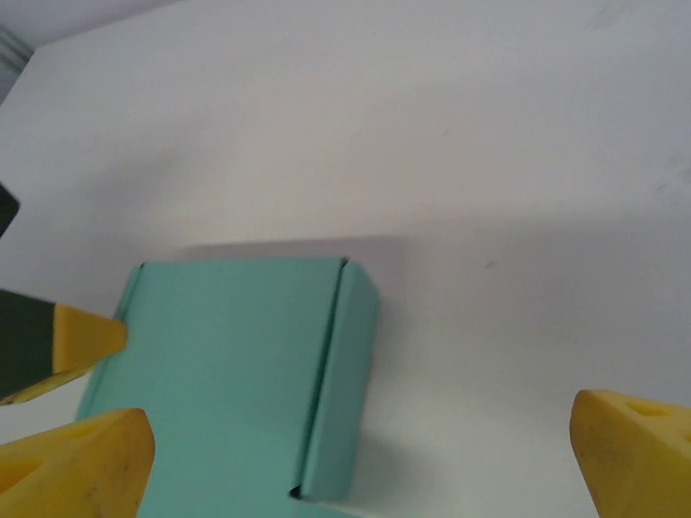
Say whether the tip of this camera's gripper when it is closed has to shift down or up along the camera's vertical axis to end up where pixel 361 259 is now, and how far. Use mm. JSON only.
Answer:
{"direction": "up", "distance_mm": 35}

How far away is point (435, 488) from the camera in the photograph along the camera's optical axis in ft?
0.607

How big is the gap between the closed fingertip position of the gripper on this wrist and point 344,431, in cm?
10.5

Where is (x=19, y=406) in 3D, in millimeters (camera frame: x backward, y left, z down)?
(-308, 242, 109)

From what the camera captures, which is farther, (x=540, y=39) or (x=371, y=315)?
(x=540, y=39)

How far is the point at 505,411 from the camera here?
0.612 feet

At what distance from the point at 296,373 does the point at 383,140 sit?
17.1 cm

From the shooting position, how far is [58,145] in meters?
0.458

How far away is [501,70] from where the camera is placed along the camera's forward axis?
10.48 inches

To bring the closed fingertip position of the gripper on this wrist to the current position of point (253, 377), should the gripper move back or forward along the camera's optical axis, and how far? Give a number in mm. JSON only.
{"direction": "forward", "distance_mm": 89}

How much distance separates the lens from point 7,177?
0.479m

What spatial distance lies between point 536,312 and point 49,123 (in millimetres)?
556

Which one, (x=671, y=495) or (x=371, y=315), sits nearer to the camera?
(x=671, y=495)

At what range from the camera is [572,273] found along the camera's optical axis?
0.200 meters

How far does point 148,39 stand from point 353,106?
1.059 feet

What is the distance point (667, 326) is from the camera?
0.577 ft

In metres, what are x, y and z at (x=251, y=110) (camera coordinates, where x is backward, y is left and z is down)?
(-0.352, 0.081, -0.124)

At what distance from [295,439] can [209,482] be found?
4.2cm

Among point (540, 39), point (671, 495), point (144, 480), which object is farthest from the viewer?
point (540, 39)

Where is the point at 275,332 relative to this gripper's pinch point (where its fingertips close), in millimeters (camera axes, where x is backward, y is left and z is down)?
(-94, 33, -2)

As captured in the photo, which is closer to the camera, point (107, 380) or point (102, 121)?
point (107, 380)

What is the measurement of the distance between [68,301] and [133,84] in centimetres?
24.8

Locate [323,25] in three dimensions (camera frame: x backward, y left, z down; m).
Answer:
(-0.362, 0.021, -0.201)

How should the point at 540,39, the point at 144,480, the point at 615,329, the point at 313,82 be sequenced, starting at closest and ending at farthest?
1. the point at 144,480
2. the point at 615,329
3. the point at 540,39
4. the point at 313,82

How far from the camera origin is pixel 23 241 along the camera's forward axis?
1.346ft

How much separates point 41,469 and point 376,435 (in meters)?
0.159

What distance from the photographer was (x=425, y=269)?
231 mm
